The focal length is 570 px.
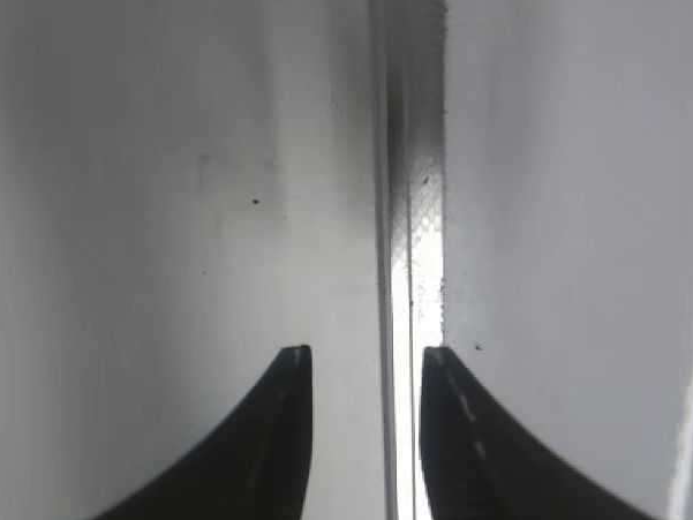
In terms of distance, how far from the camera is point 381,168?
0.164 meters

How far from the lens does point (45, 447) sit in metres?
0.189

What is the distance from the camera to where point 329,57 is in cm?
15.5

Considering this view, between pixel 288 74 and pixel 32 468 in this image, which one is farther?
pixel 32 468

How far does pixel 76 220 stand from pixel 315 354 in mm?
82

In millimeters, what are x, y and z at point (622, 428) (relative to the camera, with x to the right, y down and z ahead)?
(93, 56, 195)

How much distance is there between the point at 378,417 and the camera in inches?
7.54

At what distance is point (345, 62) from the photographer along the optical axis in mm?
155

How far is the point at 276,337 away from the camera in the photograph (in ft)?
0.592

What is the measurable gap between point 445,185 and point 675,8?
7.7 cm

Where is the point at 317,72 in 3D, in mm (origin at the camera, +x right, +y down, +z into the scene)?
(-8, -52, 156)

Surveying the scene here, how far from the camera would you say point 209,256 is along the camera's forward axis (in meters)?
0.171

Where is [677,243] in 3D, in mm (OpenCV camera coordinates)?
(101, -5, 174)

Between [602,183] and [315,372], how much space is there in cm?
10.5

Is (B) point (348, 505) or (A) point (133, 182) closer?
(A) point (133, 182)

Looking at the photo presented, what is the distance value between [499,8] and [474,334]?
3.79 inches

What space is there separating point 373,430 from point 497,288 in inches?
2.50

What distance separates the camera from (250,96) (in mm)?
157

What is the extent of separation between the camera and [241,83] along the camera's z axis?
156 mm

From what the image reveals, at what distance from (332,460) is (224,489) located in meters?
0.132
